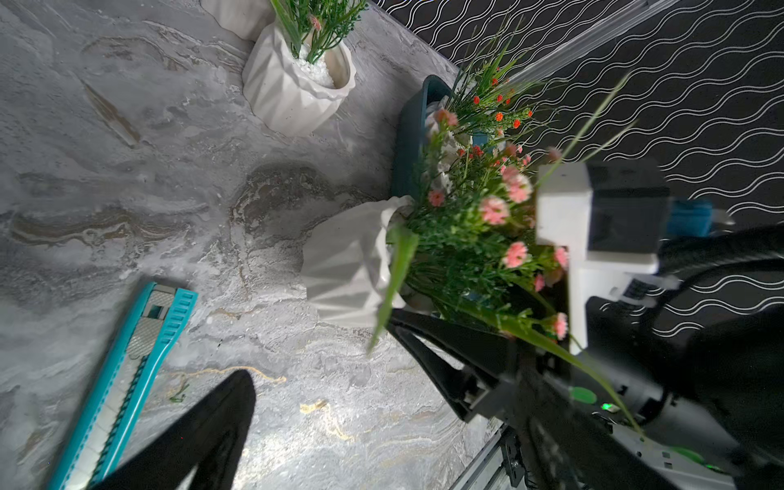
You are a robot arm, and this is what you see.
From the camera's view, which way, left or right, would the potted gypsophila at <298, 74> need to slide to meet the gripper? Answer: right
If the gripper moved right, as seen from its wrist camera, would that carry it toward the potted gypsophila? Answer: no
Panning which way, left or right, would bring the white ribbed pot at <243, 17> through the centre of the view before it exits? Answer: left
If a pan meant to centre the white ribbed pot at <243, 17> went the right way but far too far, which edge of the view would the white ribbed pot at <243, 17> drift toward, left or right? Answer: right
